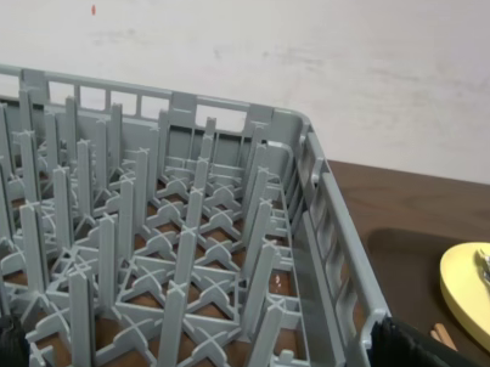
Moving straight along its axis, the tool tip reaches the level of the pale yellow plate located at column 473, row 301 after 206 mm.
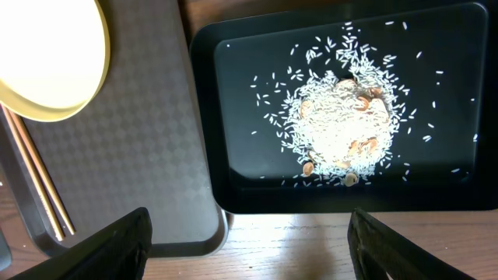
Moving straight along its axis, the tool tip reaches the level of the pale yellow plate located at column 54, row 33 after 231 mm.
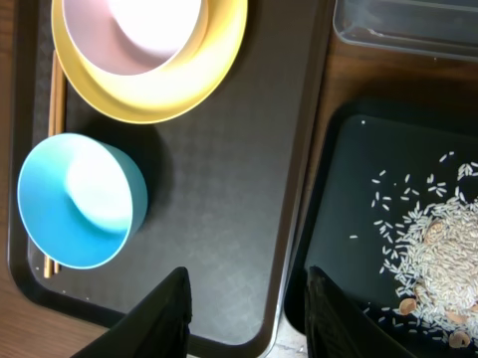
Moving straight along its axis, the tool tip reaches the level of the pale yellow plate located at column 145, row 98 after 228 mm.
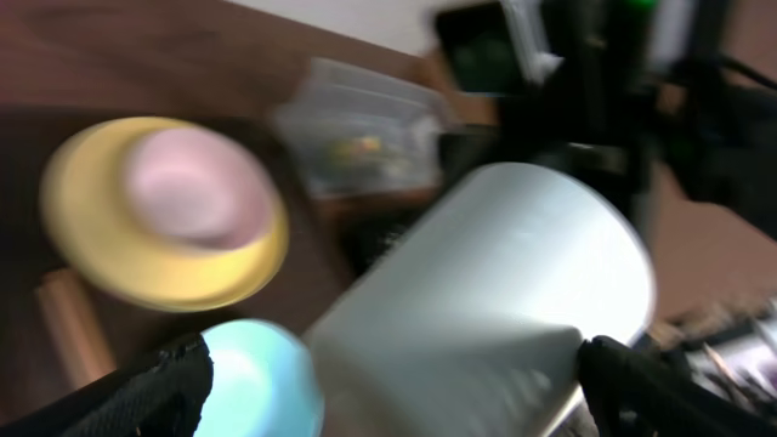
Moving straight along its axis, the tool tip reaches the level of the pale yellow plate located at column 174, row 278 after 194 mm.
